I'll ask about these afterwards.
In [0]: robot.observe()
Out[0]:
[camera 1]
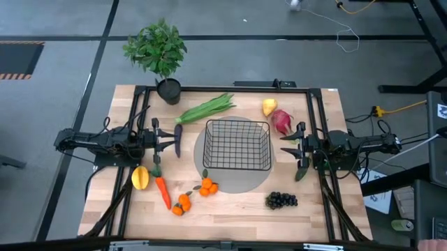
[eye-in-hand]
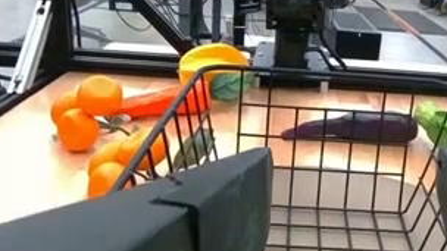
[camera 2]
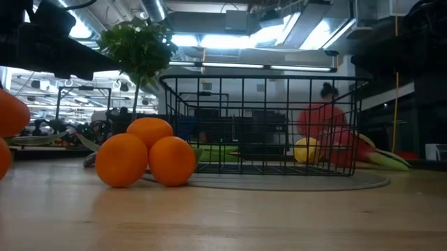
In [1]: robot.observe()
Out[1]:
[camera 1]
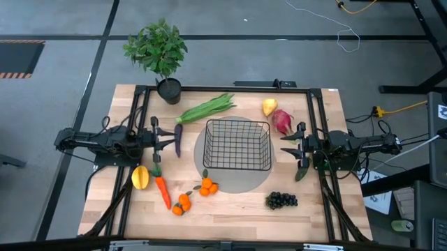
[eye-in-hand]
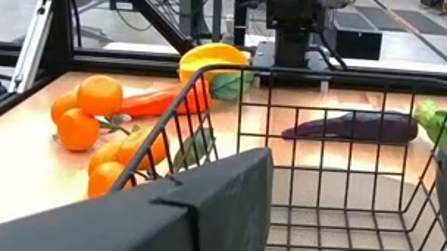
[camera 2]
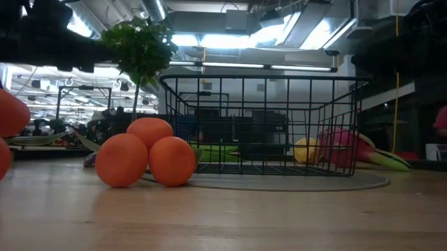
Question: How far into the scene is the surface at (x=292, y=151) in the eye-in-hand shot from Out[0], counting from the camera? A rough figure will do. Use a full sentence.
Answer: Relative to the camera, the surface at (x=292, y=151) in the eye-in-hand shot from Out[0] sits at a depth of 55 centimetres.

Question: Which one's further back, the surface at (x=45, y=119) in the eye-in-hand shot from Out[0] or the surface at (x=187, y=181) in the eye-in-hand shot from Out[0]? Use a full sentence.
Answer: Measured from the camera, the farther of the surface at (x=45, y=119) in the eye-in-hand shot from Out[0] and the surface at (x=187, y=181) in the eye-in-hand shot from Out[0] is the surface at (x=45, y=119) in the eye-in-hand shot from Out[0].

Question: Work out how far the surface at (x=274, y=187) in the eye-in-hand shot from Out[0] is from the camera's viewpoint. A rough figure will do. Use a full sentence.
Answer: From the lens, the surface at (x=274, y=187) in the eye-in-hand shot from Out[0] is about 48 centimetres away.

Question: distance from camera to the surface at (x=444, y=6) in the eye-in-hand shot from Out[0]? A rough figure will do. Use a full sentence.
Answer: The surface at (x=444, y=6) in the eye-in-hand shot from Out[0] lies at roughly 444 centimetres from the camera.

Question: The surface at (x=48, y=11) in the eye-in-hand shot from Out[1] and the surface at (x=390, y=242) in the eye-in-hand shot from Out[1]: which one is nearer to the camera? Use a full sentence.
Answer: In the depth comparison of the surface at (x=48, y=11) in the eye-in-hand shot from Out[1] and the surface at (x=390, y=242) in the eye-in-hand shot from Out[1], the closer one is the surface at (x=390, y=242) in the eye-in-hand shot from Out[1].

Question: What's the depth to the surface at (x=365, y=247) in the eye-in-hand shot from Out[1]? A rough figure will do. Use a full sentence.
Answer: The surface at (x=365, y=247) in the eye-in-hand shot from Out[1] has a depth from the camera of 39 centimetres.

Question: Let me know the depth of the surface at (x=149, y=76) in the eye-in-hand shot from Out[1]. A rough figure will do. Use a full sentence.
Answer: The photo places the surface at (x=149, y=76) in the eye-in-hand shot from Out[1] at a depth of 80 centimetres.

